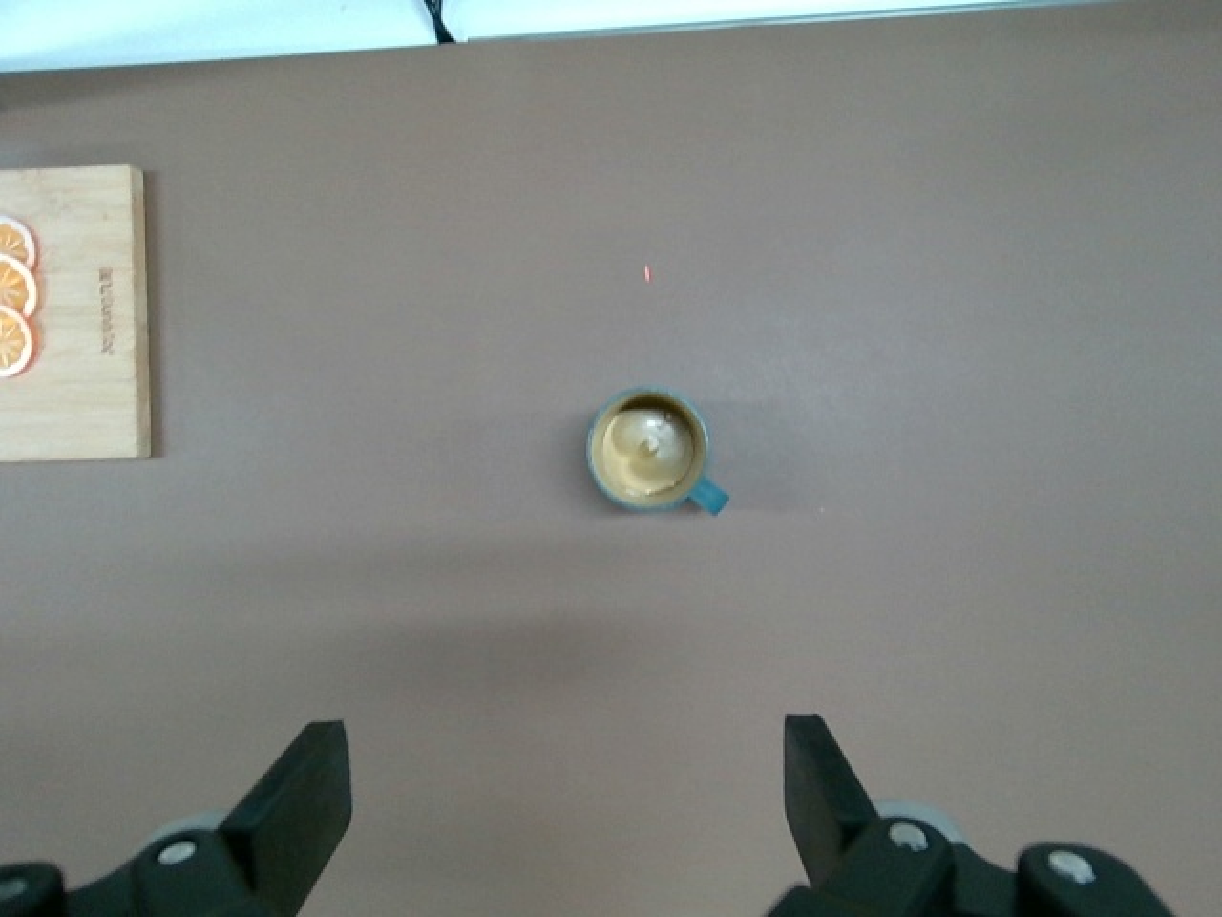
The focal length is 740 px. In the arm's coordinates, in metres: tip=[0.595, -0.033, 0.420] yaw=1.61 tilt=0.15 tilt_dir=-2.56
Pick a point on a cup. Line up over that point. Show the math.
Cup: pixel (646, 444)
Going straight down, the gripper lands at: (639, 542)
Gap right in the picture ≈ 0.007 m
Gap up in the picture ≈ 0.077 m
Picture right, in the arm's axes = (cos(yaw), sin(yaw)) = (cos(1.61), sin(1.61)) = (-0.039, 0.999)
Picture up, in the arm's axes = (-sin(yaw), cos(yaw)) = (-0.999, -0.039)
Move = gap right · picture right + gap up · picture up = 0.007 · (-0.039, 0.999) + 0.077 · (-0.999, -0.039) = (-0.077, 0.004) m
New position = tip + move = (0.595, -0.033) + (-0.077, 0.004) = (0.518, -0.029) m
Length of the move = √((-0.077)² + 0.004²) = 0.077 m
Lined up to begin with (within 0.02 m)? 0.077 ≥ 0.02, so no
